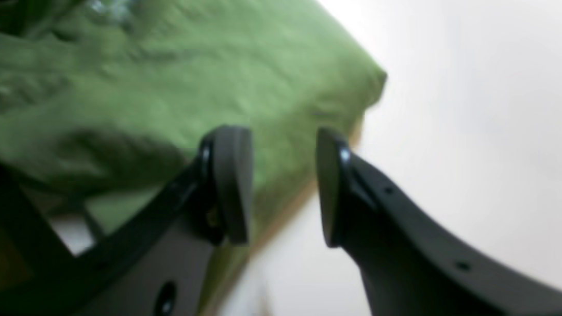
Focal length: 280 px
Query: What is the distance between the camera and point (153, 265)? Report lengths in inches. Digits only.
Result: 2.4
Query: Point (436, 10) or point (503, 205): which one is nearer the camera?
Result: point (503, 205)
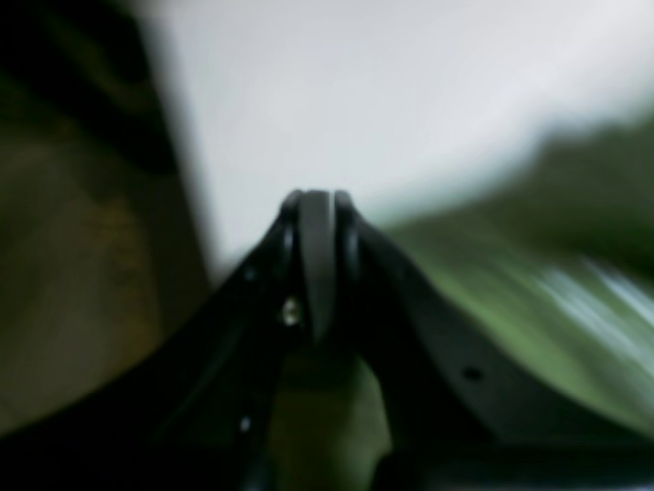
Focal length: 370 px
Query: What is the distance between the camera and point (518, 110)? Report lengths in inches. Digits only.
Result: 5.5
